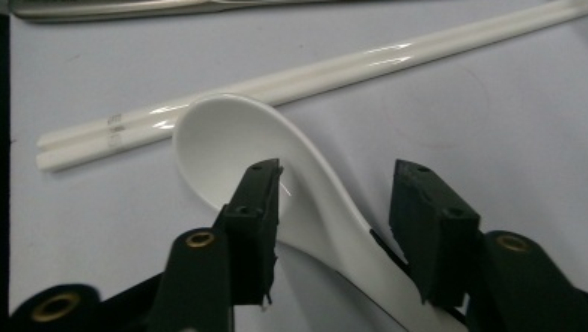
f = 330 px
Checking: how far is the spot at pixel column 437, row 72 from my camera right now in inches? Reply in plain English. Answer: About 5.0 in.
Estimate how far from the lens the spot at pixel column 29, row 108 is. (in inches) Reply in plain English. Answer: Roughly 5.7 in.
I want the depth gap: how far behind the spot at pixel column 495, row 223 is the spot at pixel column 371, row 109 in inches? Reply in plain English. Answer: Close to 0.8 in.
If I drew a straight line from the spot at pixel column 74, row 172 to the spot at pixel column 29, row 108, how long would it be in inches? Reply in plain English. Answer: Best guess: 1.7 in.
